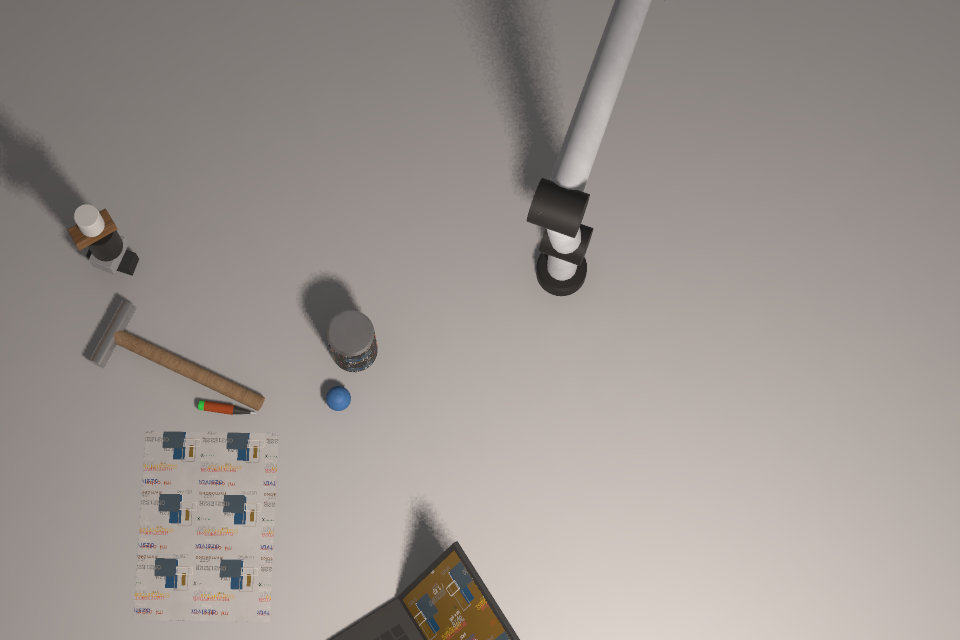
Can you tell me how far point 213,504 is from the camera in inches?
116.16

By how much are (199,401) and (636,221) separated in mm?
764

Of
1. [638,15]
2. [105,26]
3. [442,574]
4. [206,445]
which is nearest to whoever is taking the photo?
[638,15]

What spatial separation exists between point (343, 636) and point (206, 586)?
0.228 metres

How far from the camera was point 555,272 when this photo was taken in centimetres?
298.5

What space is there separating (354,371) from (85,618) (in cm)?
56.5

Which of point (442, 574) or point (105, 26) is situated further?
point (105, 26)

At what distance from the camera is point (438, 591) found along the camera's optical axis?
2812 millimetres

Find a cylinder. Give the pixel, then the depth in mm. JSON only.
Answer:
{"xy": [89, 220], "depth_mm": 2838}

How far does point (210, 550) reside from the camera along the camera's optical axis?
2.931m

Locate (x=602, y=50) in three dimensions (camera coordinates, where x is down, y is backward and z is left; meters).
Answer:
(-0.367, -2.564, -0.167)

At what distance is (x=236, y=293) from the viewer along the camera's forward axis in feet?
9.986

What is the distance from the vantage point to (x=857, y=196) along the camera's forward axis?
3.093 meters

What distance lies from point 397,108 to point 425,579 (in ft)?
2.635

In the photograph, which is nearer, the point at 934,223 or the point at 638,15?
the point at 638,15

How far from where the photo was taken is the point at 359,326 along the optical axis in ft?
9.566

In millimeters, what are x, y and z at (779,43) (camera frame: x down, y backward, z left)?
(-465, -3166, -504)

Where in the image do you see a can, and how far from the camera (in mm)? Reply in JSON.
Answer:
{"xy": [352, 341], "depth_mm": 2909}

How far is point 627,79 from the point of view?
3.147 meters
